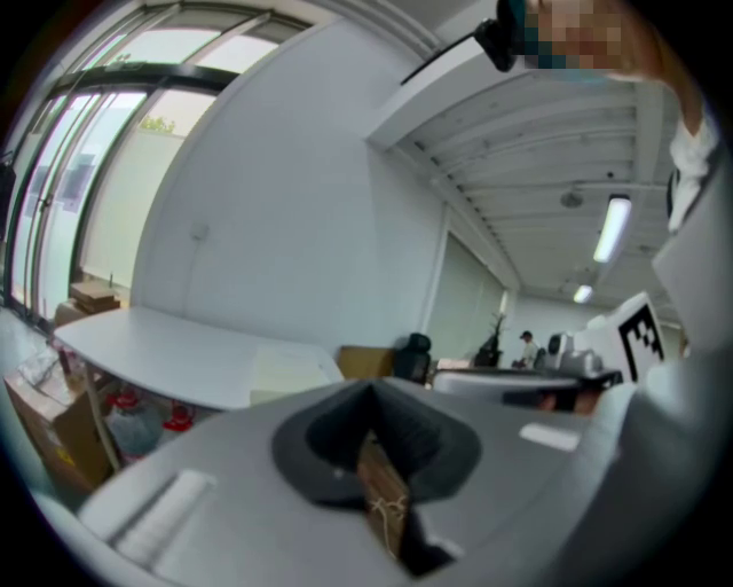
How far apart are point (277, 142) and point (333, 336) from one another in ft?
4.465

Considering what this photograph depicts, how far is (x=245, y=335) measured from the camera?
80.3cm

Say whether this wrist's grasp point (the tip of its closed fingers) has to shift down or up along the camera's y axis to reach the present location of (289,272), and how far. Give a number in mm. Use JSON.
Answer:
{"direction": "up", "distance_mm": 182}

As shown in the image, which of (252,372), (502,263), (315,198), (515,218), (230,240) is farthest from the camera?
(502,263)

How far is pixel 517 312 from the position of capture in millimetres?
3857

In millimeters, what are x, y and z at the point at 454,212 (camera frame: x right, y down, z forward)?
(1035, -968, 1831)

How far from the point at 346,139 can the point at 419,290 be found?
145.3 cm

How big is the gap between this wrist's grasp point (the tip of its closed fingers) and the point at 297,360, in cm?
61.0

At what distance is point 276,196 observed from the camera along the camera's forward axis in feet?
2.888

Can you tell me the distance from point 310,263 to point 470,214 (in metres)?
1.979

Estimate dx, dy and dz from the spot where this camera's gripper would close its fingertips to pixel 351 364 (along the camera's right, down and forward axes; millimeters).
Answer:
(-137, 500, 1180)

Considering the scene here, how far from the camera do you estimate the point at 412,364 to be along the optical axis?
1.515 m

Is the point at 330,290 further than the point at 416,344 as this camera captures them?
No

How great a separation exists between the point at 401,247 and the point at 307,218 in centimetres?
81.1

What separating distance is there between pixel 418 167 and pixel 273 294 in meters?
1.595

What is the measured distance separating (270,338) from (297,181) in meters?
0.961

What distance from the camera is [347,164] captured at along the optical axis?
107.8 centimetres

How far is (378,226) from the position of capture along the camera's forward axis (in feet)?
4.253

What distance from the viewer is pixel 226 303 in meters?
0.814

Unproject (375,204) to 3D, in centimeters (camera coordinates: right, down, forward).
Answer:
(5.8, -68.9, 125.0)

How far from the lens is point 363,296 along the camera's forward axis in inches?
51.43

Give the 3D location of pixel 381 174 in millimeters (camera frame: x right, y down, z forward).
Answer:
(118, -970, 1247)

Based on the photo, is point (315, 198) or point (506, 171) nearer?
point (315, 198)

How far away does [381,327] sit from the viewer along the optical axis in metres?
1.445

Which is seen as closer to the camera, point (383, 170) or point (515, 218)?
point (383, 170)

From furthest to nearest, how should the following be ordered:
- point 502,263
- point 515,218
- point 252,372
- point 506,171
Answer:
point 502,263, point 515,218, point 506,171, point 252,372

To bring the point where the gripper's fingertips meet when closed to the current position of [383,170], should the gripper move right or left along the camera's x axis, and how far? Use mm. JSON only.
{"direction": "right", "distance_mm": 120}
